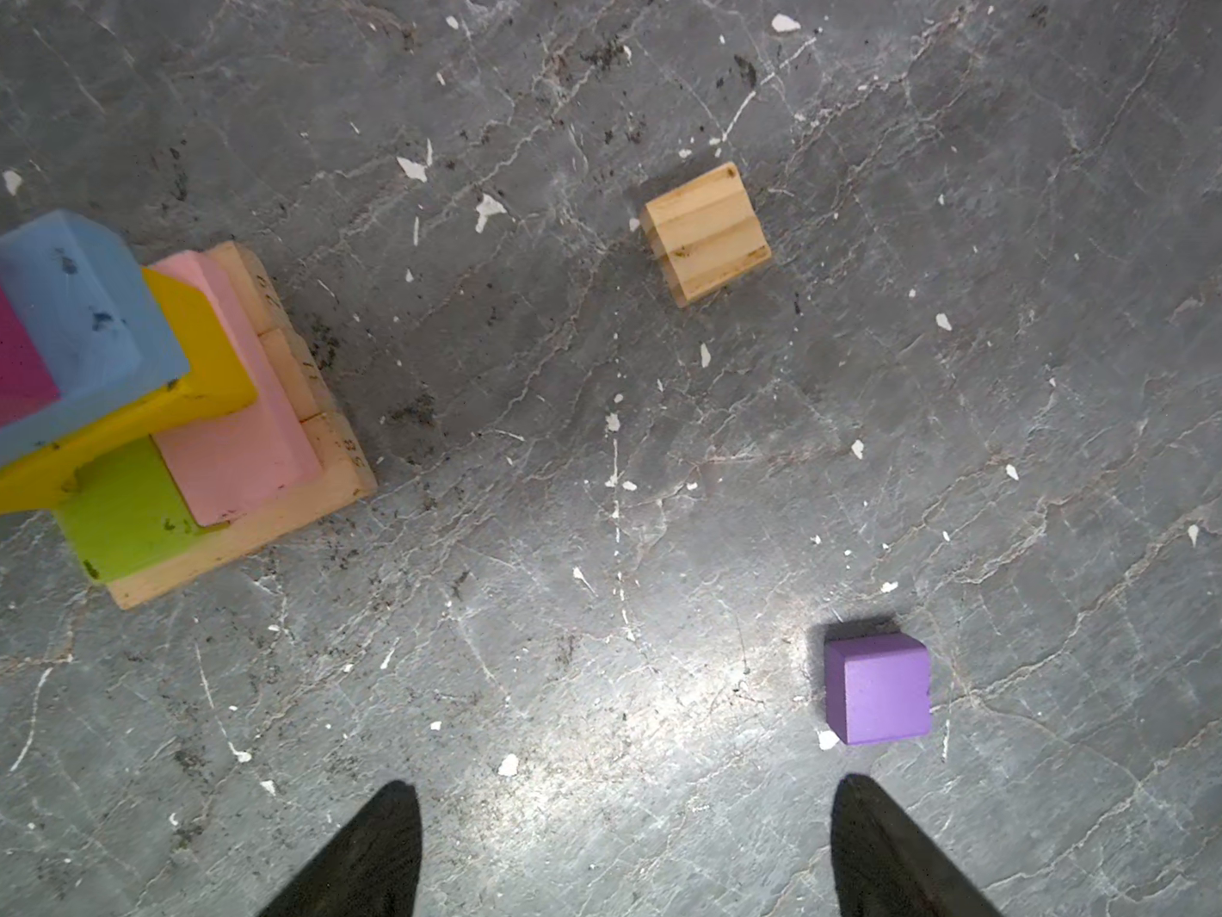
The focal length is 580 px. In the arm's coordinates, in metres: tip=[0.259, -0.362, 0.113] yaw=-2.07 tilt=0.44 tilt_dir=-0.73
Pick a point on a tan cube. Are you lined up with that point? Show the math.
Tan cube: at (700, 224)
Going straight down, the gripper lands at: (590, 639)
Error right in the picture ≈ 0.032 m
Error up in the picture ≈ 0.122 m
Picture right, in the arm's axes = (cos(yaw), sin(yaw)) = (cos(-2.07), sin(-2.07)) = (-0.479, -0.878)
Picture up, in the arm's axes = (-sin(yaw), cos(yaw)) = (0.878, -0.479)
Move = error right × picture right + error up × picture up = 0.032 × (-0.479, -0.878) + 0.122 × (0.878, -0.479) = (0.092, -0.087) m
Goal = tip + move = (0.259, -0.362) + (0.092, -0.087) = (0.351, -0.449) m
Length of the move = √(0.092² + (-0.087)²) = 0.127 m
Lined up (within 0.02 m)? 0.127 ≥ 0.02, so no
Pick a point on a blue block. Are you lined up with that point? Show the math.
Blue block: at (70, 274)
Going straight down, the gripper lands at: (590, 639)
Error right in the picture ≈ -0.098 m
Error up in the picture ≈ 0.087 m
Picture right, in the arm's axes = (cos(yaw), sin(yaw)) = (cos(-2.07), sin(-2.07)) = (-0.479, -0.878)
Picture up, in the arm's axes = (-sin(yaw), cos(yaw)) = (0.878, -0.479)
Move = error right × picture right + error up × picture up = -0.098 × (-0.479, -0.878) + 0.087 × (0.878, -0.479) = (0.123, 0.044) m
Goal = tip + move = (0.259, -0.362) + (0.123, 0.044) = (0.382, -0.318) m
Length of the move = √(0.123² + 0.044²) = 0.131 m
Lined up (within 0.02 m)? 0.131 ≥ 0.02, so no
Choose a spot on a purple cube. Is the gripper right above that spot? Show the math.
Purple cube: at (873, 669)
Going straight down, the gripper lands at: (590, 639)
Error right in the picture ≈ 0.092 m
Error up in the picture ≈ -0.008 m
Picture right, in the arm's axes = (cos(yaw), sin(yaw)) = (cos(-2.07), sin(-2.07)) = (-0.479, -0.878)
Picture up, in the arm's axes = (-sin(yaw), cos(yaw)) = (0.878, -0.479)
Move = error right × picture right + error up × picture up = 0.092 × (-0.479, -0.878) + (-0.008) × (0.878, -0.479) = (-0.051, -0.077) m
Goal = tip + move = (0.259, -0.362) + (-0.051, -0.077) = (0.208, -0.439) m
Length of the move = √((-0.051)² + (-0.077)²) = 0.092 m
Lined up (within 0.02 m)? 0.092 ≥ 0.02, so no
